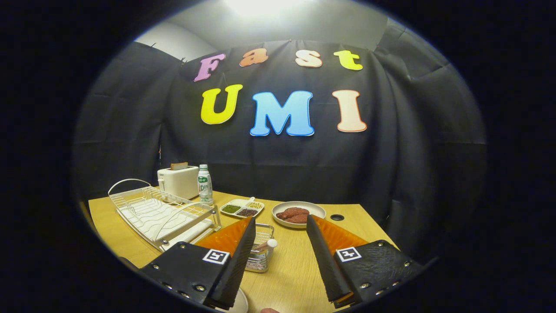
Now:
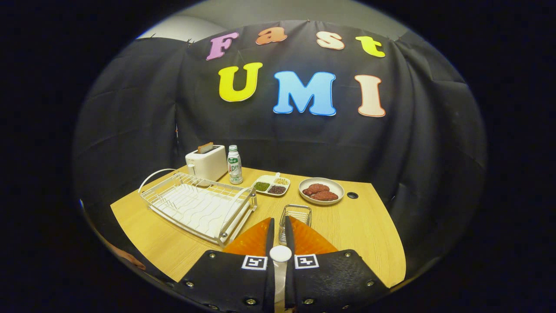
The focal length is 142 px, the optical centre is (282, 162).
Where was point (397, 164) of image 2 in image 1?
[388, 181]
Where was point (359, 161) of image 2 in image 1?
[343, 182]
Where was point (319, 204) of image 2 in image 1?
[295, 228]
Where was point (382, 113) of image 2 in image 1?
[363, 127]
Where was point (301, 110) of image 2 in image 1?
[278, 132]
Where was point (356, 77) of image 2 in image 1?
[334, 93]
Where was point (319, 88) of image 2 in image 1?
[295, 108]
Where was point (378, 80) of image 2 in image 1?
[357, 93]
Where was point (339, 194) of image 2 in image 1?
[321, 216]
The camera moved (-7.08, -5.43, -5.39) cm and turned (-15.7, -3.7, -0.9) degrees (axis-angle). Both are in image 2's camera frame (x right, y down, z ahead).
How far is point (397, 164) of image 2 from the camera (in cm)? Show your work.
In image 1: (388, 181)
Lens distortion: too large to triangulate
Depth by eye ≈ 61.7 cm
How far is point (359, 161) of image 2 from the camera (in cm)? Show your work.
In image 1: (343, 182)
Lens distortion: too large to triangulate
Depth by eye ≈ 67.7 cm
